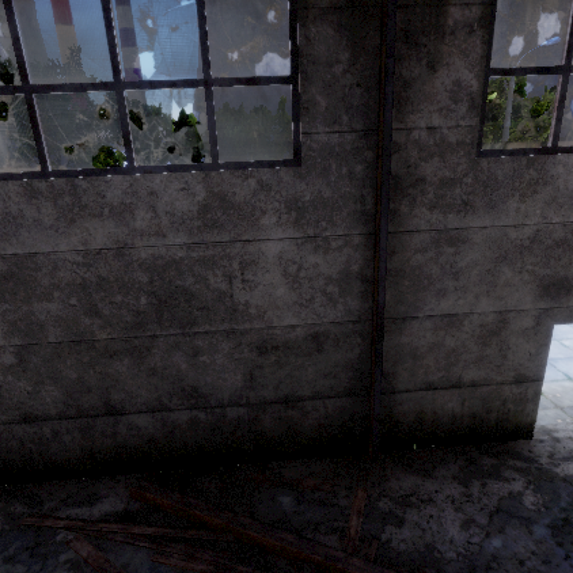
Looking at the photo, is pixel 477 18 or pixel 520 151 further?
pixel 520 151

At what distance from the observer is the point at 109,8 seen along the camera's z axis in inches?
209

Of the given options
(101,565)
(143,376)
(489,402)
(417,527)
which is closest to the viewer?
(101,565)

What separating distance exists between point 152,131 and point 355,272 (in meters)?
23.5

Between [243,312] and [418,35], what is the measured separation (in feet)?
14.0

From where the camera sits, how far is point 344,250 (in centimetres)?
633

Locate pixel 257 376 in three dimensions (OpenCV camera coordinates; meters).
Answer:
(-0.46, 1.45, 6.81)

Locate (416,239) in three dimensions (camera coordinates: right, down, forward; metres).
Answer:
(1.88, -0.66, 6.37)

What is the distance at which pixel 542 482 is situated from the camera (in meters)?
6.61

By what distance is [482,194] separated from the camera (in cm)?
626

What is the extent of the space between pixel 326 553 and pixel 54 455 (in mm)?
4632

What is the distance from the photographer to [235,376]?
678 cm

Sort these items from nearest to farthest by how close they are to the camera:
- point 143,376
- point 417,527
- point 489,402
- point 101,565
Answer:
point 101,565 < point 417,527 < point 143,376 < point 489,402

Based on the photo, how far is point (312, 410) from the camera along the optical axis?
7077 millimetres

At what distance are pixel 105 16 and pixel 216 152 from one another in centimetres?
194

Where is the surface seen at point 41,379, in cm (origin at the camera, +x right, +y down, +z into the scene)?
(-373, 143, 653)

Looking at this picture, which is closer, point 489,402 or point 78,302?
point 78,302

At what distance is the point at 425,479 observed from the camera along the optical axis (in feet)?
22.2

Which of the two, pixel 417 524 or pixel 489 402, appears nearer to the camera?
pixel 417 524

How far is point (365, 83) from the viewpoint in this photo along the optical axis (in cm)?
572

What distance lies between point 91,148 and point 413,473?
23.0 meters

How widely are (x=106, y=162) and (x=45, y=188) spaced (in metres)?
21.5

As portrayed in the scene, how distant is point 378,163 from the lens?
6.00 meters
